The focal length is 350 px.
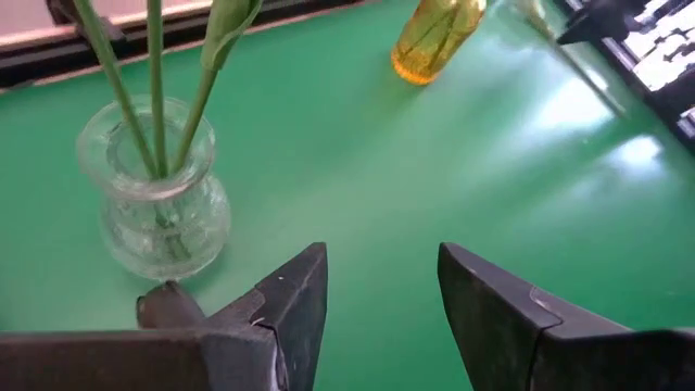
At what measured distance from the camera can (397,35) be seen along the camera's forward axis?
1.450 ft

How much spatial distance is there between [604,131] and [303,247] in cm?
50.3

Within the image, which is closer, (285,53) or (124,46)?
(124,46)

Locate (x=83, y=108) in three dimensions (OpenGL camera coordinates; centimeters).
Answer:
(-21.0, 7.1, -27.2)

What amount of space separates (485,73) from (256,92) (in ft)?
1.039

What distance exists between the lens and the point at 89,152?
5.51 inches

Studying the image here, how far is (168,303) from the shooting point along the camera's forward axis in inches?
8.89

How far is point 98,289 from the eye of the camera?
0.763 ft

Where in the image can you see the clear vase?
(158, 196)

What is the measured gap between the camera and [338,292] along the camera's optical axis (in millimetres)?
291

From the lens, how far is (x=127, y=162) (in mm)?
147

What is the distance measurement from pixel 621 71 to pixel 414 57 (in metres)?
0.467

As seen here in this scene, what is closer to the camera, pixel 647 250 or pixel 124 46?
pixel 124 46

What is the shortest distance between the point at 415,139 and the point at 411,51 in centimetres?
9.9

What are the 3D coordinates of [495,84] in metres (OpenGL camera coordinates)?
(0.197, 0.156, -0.476)

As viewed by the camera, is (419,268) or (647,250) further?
(647,250)

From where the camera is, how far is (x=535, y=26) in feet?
1.890

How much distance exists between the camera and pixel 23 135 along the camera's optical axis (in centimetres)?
25.1
